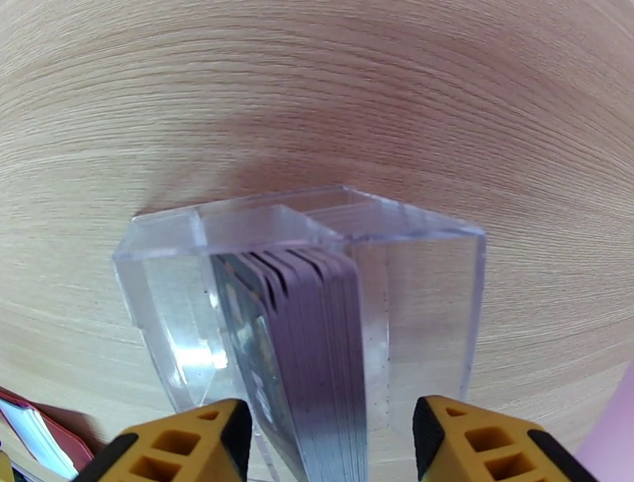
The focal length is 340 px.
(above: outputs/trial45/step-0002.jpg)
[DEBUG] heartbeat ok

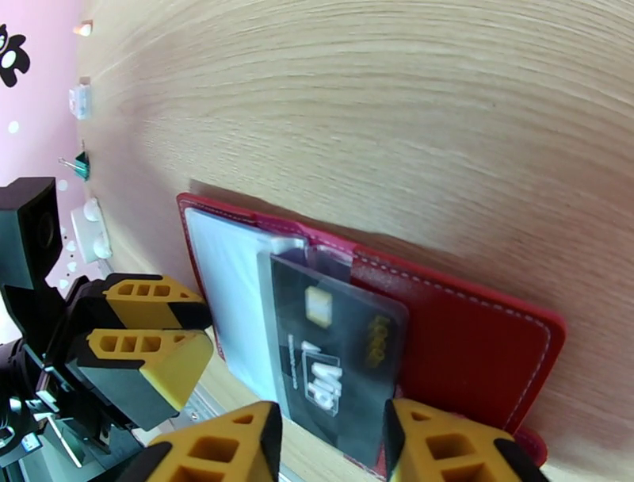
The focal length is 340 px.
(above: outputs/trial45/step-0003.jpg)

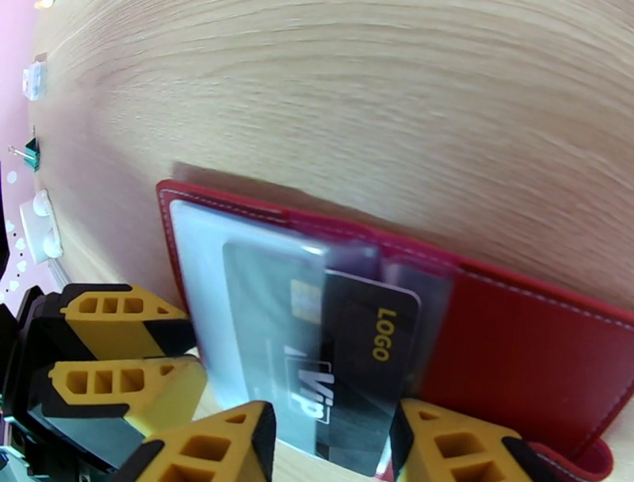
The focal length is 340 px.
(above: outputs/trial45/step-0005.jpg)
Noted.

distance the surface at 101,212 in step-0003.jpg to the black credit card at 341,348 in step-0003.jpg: 41 centimeters.
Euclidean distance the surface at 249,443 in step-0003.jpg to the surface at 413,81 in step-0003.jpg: 9 centimeters.
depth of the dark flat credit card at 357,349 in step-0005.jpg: 8 centimeters.
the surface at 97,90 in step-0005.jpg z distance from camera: 13 centimeters.
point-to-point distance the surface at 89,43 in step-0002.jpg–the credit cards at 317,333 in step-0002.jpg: 16 centimeters.
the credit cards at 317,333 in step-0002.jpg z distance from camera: 7 centimeters.
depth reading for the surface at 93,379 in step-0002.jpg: 15 centimeters.
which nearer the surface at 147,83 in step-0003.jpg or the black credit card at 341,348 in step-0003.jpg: The black credit card at 341,348 in step-0003.jpg.
